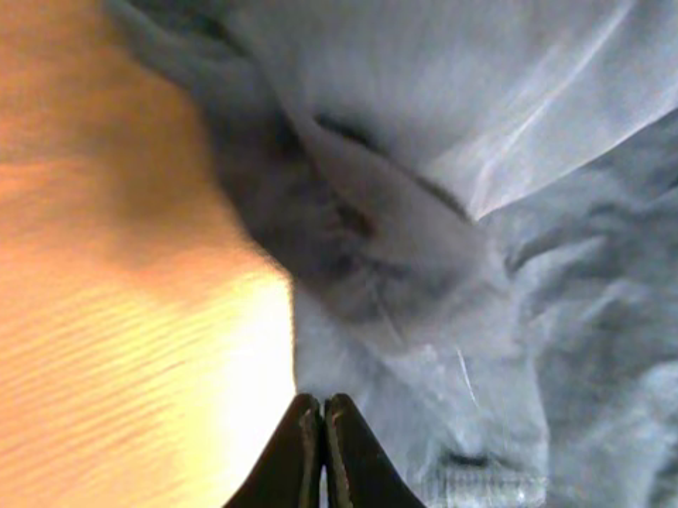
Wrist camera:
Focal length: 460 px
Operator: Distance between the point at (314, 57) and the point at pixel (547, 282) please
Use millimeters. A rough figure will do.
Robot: 126 mm
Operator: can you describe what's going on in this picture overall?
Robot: a rumpled, dark grey piece of cloth, maybe clothing, is bunched up over an orange-brown surface that looks like wood. a bright patch of light reflects off the surface, and the dark tips of a gripper poke in at the bottom. the picture is a bit blurry.
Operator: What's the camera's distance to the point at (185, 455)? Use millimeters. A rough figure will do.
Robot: 175 mm
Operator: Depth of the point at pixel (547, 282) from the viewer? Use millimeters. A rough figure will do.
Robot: 184 mm
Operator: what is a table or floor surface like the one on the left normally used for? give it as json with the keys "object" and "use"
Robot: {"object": "wooden surface", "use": "supporting things placed on it"}
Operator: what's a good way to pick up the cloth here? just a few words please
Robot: pinch a raised fold and lift
